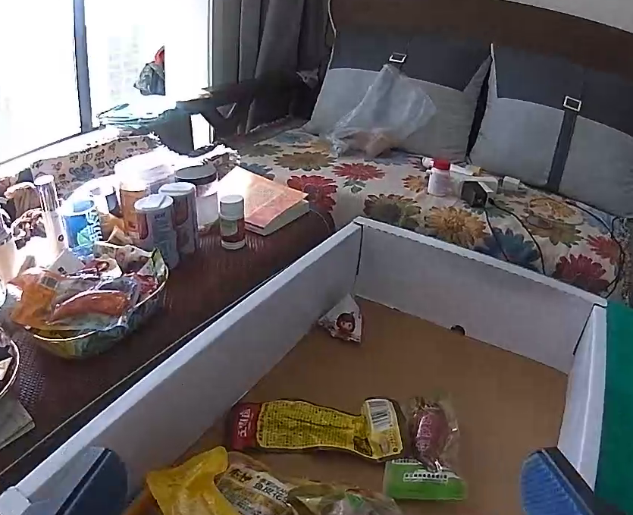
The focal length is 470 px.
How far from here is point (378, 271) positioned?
582mm

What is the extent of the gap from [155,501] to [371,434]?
20.4 centimetres

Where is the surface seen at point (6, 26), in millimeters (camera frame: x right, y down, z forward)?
(-1797, -1429, 2057)

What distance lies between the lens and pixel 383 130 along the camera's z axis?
141.0 cm

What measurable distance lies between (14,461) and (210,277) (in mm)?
451

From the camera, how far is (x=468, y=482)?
360mm

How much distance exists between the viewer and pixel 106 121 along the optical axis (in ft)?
4.64

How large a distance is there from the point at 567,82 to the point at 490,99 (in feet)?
0.86

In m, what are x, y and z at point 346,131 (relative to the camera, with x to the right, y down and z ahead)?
(0.092, -0.398, 1.435)

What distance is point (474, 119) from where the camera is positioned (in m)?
1.44

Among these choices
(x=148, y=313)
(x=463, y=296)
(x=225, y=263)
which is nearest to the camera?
(x=463, y=296)

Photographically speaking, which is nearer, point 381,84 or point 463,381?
point 463,381

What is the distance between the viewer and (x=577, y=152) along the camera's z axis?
47.47 inches

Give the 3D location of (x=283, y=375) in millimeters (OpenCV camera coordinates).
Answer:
(-34, 123, 476)

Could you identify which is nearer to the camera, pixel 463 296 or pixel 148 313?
pixel 463 296

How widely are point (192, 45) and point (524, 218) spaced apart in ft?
4.47

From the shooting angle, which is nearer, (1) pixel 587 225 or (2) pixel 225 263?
(2) pixel 225 263

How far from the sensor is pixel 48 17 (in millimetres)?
2274

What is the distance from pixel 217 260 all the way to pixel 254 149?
694 mm

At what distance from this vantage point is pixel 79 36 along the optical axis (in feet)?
8.07

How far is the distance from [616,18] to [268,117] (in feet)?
4.37

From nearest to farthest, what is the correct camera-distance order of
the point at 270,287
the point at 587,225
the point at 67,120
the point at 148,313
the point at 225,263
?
the point at 270,287 < the point at 148,313 < the point at 225,263 < the point at 587,225 < the point at 67,120

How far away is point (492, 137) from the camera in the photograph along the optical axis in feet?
4.49
